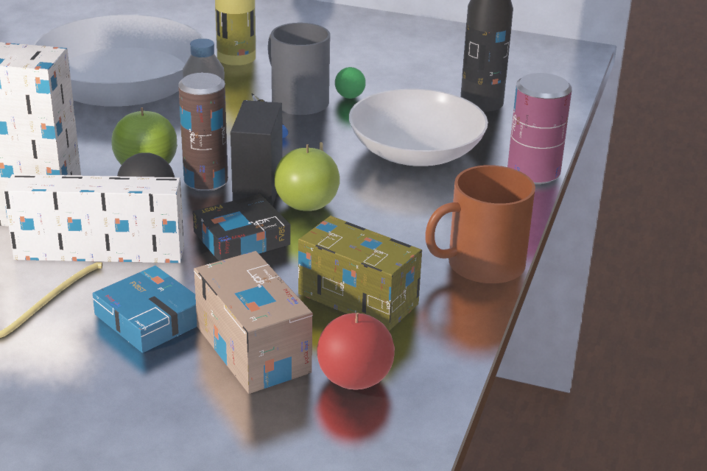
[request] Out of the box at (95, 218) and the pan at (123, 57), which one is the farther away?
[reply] pan
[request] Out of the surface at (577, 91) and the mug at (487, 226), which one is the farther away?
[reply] surface at (577, 91)
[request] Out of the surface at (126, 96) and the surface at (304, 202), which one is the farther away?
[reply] surface at (126, 96)
